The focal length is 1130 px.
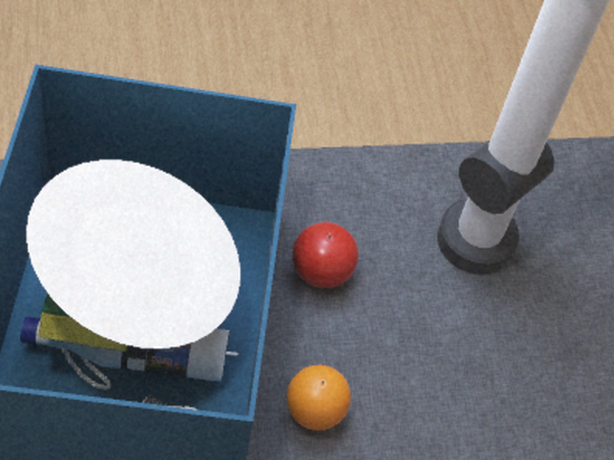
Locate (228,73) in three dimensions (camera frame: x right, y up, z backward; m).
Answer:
(-0.170, 0.340, -2.468)

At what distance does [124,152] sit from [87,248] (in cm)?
22.4

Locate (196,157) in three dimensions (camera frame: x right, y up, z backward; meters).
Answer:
(-0.137, 0.091, -1.414)

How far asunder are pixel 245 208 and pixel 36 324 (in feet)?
1.04

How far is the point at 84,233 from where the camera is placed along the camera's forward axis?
1237mm

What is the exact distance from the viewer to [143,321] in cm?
120.2

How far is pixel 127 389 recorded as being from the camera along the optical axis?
52.56 inches

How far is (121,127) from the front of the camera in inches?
54.33

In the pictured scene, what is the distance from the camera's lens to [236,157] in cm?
140.6

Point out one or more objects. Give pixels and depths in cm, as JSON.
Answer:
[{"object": "plate", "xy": [134, 254], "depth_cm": 125.2}]

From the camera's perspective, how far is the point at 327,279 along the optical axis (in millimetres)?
1396

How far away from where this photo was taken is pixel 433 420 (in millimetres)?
1358

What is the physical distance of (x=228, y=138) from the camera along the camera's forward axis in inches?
54.20
